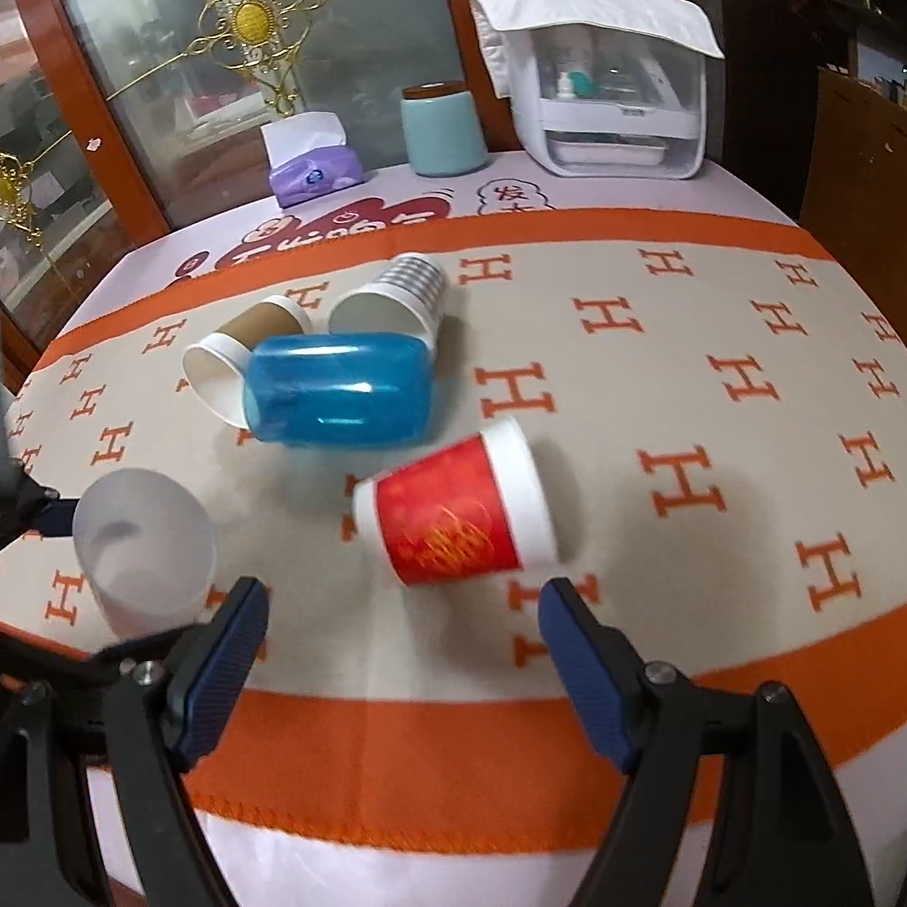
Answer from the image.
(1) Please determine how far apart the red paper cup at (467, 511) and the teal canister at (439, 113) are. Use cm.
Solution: Approximately 53.8 centimetres.
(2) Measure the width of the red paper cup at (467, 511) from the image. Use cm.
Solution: Probably around 5.4 centimetres.
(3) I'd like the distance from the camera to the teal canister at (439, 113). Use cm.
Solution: Somewhere near 43.2 centimetres.
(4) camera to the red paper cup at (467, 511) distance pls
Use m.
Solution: 0.169 metres from the camera.
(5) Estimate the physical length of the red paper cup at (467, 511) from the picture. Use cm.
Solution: 7.5 centimetres.
